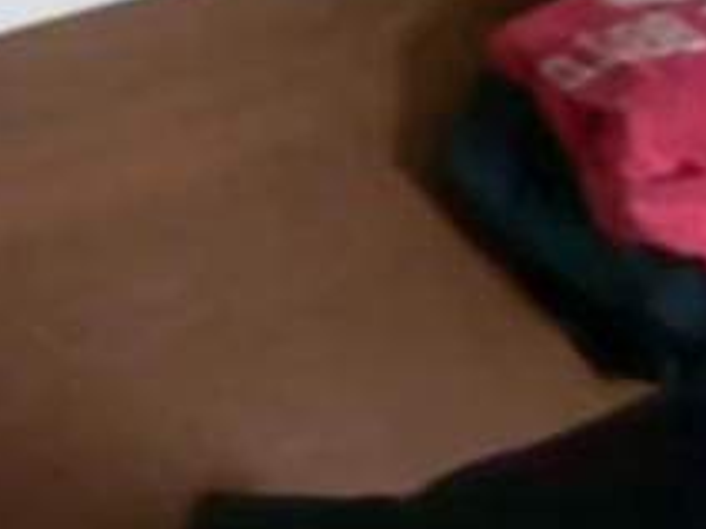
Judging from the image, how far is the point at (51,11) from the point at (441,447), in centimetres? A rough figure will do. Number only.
38
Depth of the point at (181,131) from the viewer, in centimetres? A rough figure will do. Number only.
72
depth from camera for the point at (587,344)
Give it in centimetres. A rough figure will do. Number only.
73
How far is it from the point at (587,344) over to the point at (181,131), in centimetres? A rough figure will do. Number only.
30
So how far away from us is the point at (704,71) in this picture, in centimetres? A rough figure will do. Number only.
71
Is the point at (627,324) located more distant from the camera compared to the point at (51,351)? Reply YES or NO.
YES
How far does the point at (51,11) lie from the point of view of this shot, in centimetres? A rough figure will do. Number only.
72
